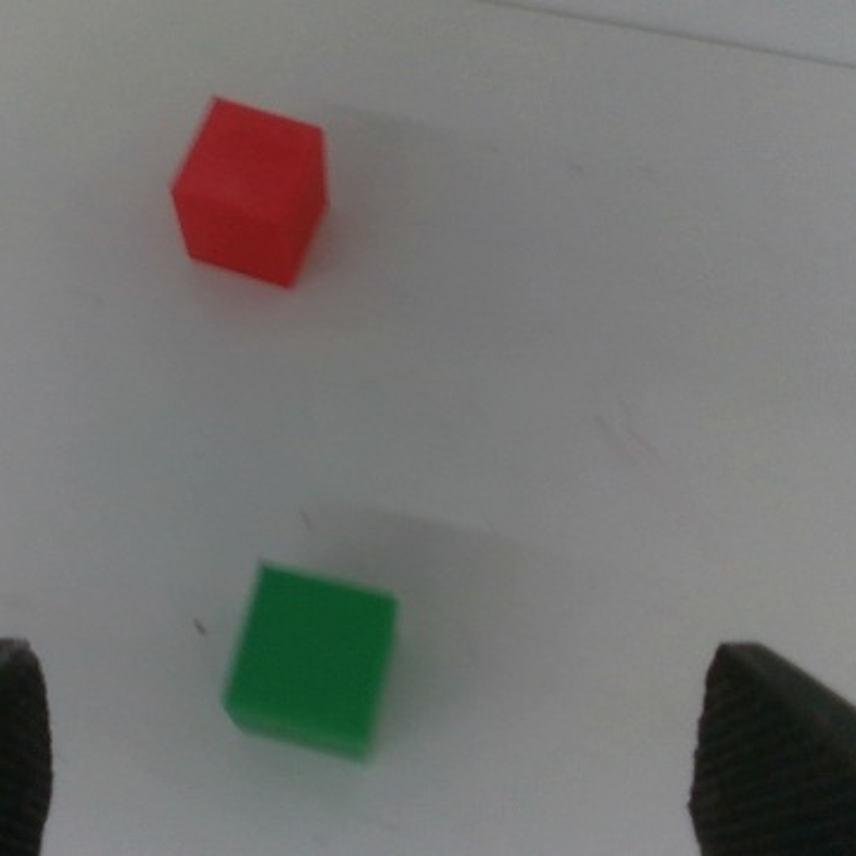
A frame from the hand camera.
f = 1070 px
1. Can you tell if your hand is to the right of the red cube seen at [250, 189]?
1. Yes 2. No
1
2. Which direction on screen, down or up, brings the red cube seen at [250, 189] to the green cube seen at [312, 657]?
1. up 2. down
2
